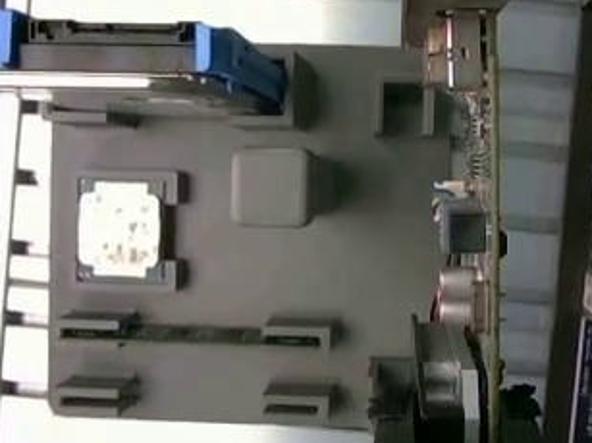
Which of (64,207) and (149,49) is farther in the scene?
(64,207)

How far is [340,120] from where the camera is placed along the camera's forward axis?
41.4 centimetres

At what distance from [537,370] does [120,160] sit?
0.257m

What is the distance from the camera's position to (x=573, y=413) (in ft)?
1.279

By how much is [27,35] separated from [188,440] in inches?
9.98

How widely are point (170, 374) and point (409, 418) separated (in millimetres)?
322

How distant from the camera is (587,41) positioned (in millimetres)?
375

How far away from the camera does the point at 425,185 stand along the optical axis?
409mm

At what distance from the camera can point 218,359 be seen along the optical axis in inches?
17.12

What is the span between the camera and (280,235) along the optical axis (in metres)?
0.424

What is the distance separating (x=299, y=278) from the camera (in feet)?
1.390

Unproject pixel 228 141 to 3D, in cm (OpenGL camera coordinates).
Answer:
(-3.6, 4.4, -42.4)

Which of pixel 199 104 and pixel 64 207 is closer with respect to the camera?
pixel 199 104

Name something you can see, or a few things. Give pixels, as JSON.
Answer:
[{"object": "gpu", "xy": [479, 168]}]

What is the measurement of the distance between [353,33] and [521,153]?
113mm

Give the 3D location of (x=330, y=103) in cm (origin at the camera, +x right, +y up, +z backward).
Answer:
(1.9, 6.5, -41.4)

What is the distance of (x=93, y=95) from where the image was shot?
301 millimetres

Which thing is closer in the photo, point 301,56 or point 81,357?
point 301,56
